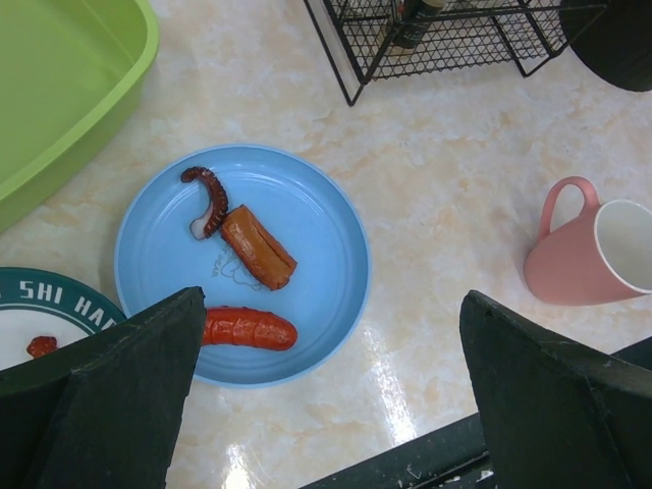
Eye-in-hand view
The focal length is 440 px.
Operator: Farther from the gripper's fingertips: the green tub at <16, 71> or the red sausage at <240, 326>?
Robot: The green tub
Operator: To be placed on the green tub at <16, 71>, does the pink mug at <601, 262> have to go down or up in the frame?
Robot: Up
Operator: Across the image, toward the pink mug at <601, 262>, which way does the red sausage at <240, 326> need to go? Left or right?
Robot: Right
Operator: Is the blue plate at <166, 262> within 16 centimetres of the gripper fingertips along a straight line? Reply YES or NO.
Robot: NO
